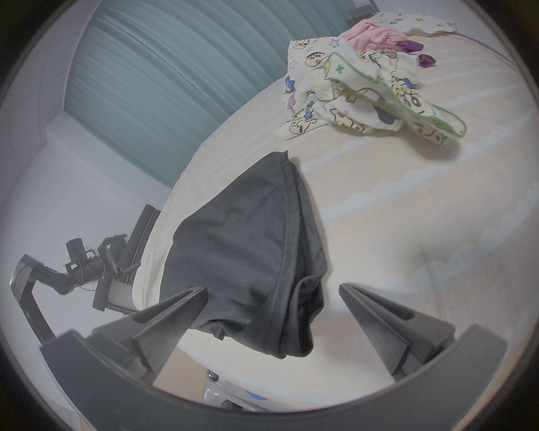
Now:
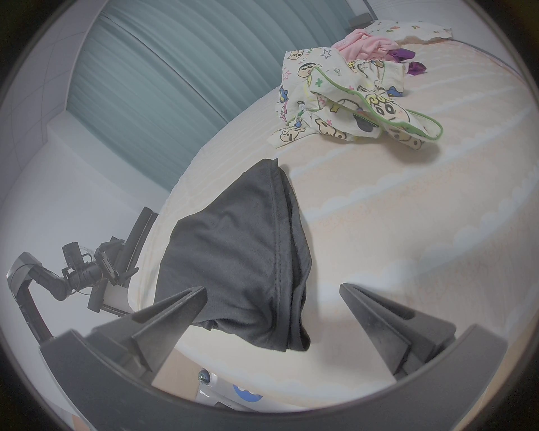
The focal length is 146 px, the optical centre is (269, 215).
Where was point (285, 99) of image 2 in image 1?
[291, 90]
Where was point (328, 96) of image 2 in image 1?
[349, 84]
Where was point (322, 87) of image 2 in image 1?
[344, 73]
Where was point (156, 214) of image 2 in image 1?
[158, 211]
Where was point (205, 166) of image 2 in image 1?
[207, 161]
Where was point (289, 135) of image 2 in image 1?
[299, 127]
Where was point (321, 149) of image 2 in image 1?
[336, 142]
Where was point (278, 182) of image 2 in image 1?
[290, 175]
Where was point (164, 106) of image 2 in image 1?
[164, 102]
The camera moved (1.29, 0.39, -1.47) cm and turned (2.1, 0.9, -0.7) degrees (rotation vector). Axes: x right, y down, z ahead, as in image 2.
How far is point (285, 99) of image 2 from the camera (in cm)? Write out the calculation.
Match in image 1: (291, 90)
Lens distortion: too large to triangulate
Estimated depth: about 28.3 cm
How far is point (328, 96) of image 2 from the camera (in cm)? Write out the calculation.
Match in image 1: (349, 84)
Lens distortion: too large to triangulate
Estimated depth: about 10.5 cm
